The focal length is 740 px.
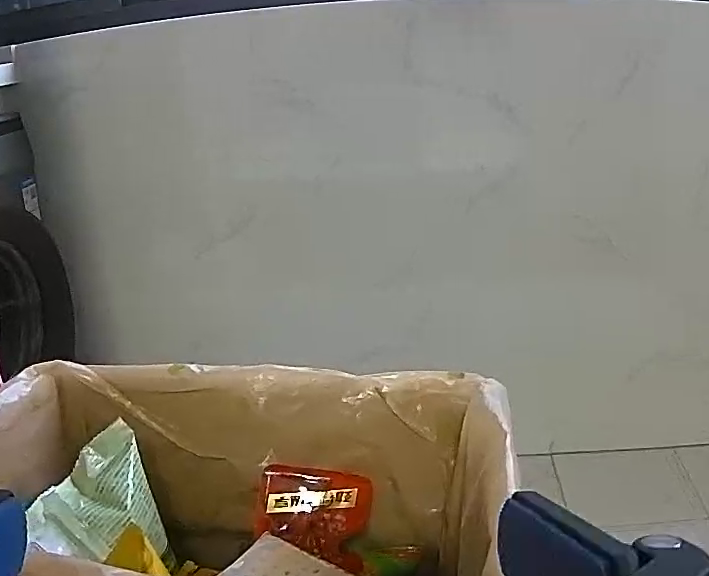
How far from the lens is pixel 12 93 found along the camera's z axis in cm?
144.7

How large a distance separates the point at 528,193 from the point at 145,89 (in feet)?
2.628

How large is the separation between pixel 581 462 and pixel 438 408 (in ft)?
4.405

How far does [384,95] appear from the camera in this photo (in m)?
1.439

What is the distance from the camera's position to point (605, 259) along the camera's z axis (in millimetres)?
1518

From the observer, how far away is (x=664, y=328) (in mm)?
1557

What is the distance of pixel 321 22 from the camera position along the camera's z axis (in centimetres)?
140.2

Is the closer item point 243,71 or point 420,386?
point 420,386

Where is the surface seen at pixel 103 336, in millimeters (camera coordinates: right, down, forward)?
(-562, 108, 1623)

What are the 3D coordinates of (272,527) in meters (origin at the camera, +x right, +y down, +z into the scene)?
(-0.047, 0.143, 0.434)

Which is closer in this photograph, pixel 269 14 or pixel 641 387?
pixel 269 14

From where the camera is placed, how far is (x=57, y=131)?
4.868 ft

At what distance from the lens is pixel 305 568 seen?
0.393m

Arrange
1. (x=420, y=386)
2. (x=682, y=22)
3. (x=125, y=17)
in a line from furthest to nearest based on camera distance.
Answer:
1. (x=125, y=17)
2. (x=682, y=22)
3. (x=420, y=386)

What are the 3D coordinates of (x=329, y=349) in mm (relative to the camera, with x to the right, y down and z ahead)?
(-53, 131, 1610)

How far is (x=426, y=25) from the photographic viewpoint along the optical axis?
139.4cm

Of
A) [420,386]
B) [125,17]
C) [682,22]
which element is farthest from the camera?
[125,17]

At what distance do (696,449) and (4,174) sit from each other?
5.413 feet

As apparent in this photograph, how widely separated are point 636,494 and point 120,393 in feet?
4.393

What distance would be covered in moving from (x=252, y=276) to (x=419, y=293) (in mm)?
350

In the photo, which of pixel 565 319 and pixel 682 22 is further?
pixel 565 319

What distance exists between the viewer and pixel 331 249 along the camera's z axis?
1541 millimetres

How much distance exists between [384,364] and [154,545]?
122.0 centimetres
